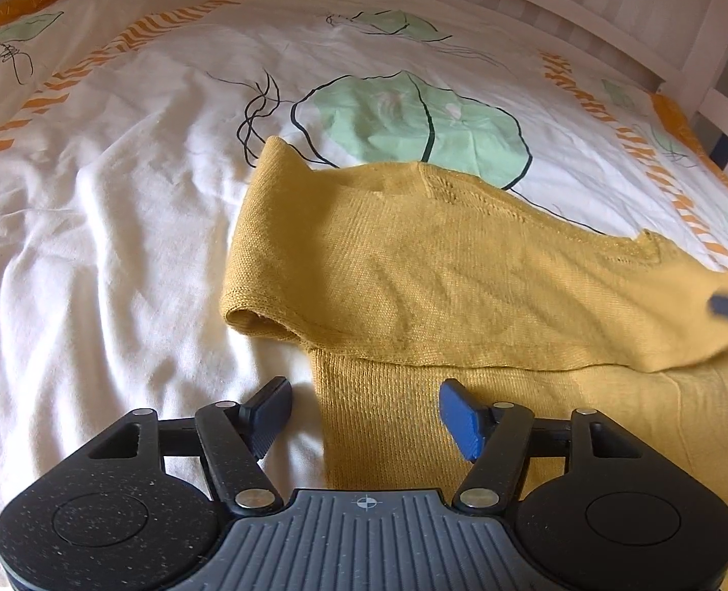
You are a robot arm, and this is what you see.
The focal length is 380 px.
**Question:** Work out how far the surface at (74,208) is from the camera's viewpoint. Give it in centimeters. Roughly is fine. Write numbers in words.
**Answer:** Seventeen centimetres.

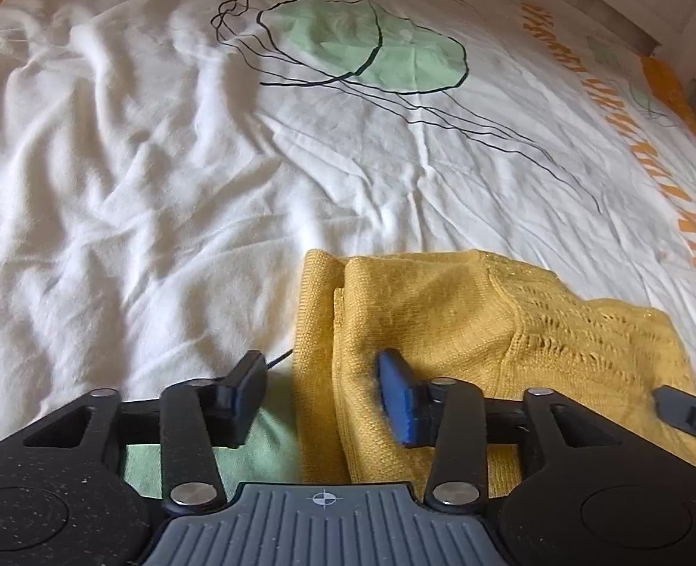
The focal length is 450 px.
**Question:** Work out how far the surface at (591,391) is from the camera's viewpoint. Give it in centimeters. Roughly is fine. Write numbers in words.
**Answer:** Fifteen centimetres.

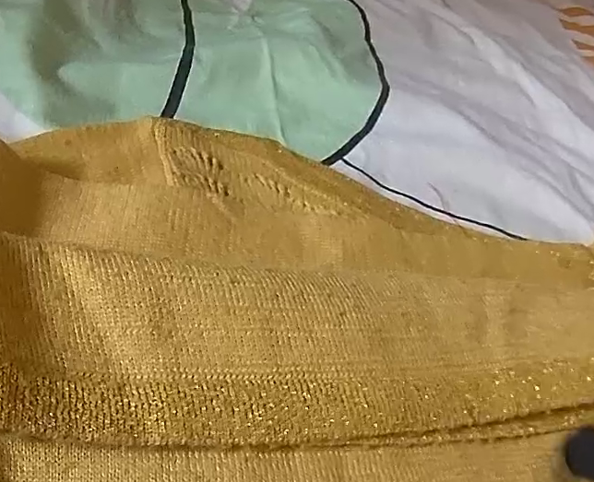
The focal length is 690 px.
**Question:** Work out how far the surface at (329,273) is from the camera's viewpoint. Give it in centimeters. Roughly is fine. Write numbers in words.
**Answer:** Twenty centimetres.

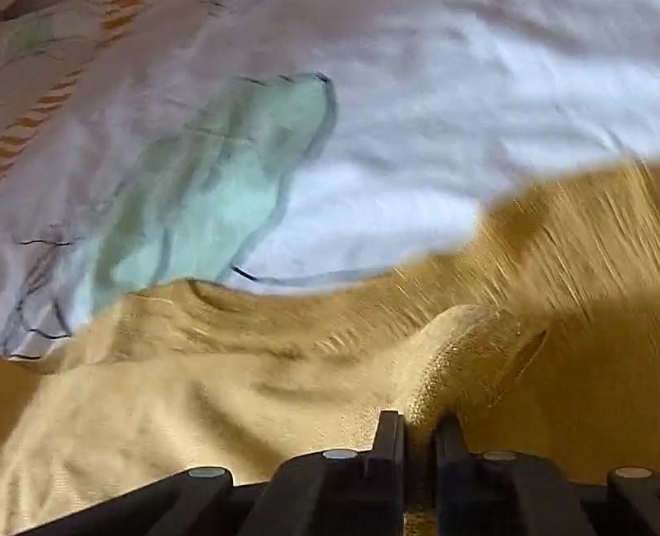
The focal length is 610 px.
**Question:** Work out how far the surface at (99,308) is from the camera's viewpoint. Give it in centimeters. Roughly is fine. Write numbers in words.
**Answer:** Thirty-six centimetres.

